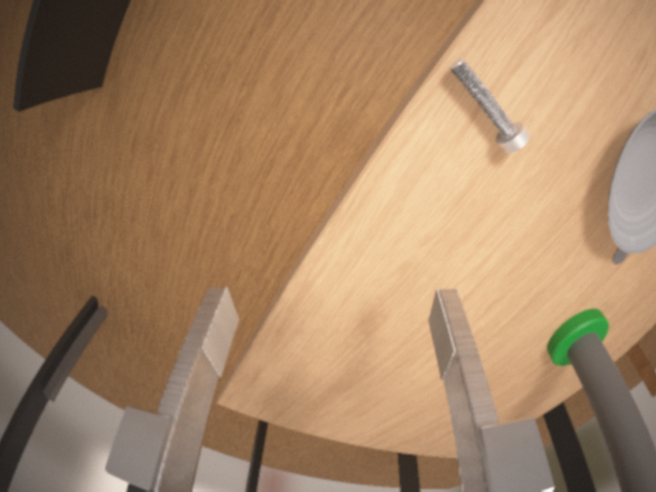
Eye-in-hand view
[request] Compared with the coin at x=619, y=256, is the bolt at x=509, y=131 closer to the camera? Answer yes or no.
[reply] yes
[request] The bowl at x=652, y=179 nearer to the lens than pixel x=167, y=293? Answer yes or no.
[reply] yes
[request] Give the depth of pixel x=574, y=265 relative to the camera. (in millimetres)
[reply] 229 mm
